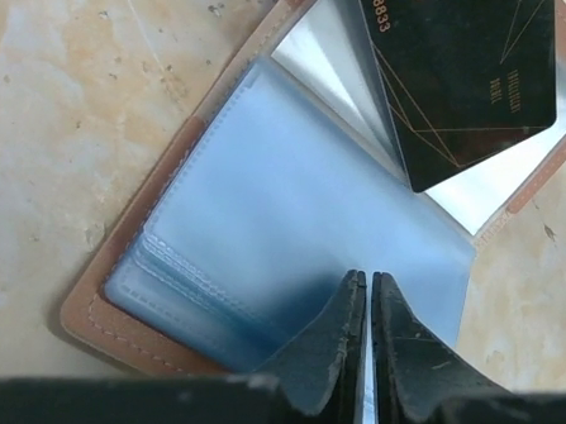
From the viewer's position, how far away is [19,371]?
11.8 cm

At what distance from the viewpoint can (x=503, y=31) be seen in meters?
0.140

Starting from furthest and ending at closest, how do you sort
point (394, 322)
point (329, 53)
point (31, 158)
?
point (329, 53), point (31, 158), point (394, 322)

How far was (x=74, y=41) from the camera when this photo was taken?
0.133m

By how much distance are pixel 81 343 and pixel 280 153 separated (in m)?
0.062

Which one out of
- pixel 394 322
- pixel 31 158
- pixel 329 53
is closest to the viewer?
pixel 394 322

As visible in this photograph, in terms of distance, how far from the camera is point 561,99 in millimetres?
157

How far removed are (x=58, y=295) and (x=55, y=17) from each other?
0.205 ft

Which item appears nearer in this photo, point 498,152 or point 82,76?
point 82,76

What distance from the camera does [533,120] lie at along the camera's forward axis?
157 millimetres

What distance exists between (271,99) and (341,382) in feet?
0.278

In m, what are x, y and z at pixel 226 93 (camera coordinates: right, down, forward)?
(-0.014, -0.032, 0.150)

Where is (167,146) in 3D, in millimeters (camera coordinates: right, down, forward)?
(-28, -16, 140)

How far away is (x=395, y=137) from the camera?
159 millimetres

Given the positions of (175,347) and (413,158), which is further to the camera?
(413,158)

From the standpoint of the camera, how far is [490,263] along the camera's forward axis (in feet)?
0.632

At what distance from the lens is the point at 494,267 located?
0.635ft

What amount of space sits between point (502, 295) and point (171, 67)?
0.137 metres

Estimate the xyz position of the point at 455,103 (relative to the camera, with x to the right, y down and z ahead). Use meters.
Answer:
(0.049, -0.031, 0.152)

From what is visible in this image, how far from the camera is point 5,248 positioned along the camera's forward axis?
0.395ft

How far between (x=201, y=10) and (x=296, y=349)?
0.099m
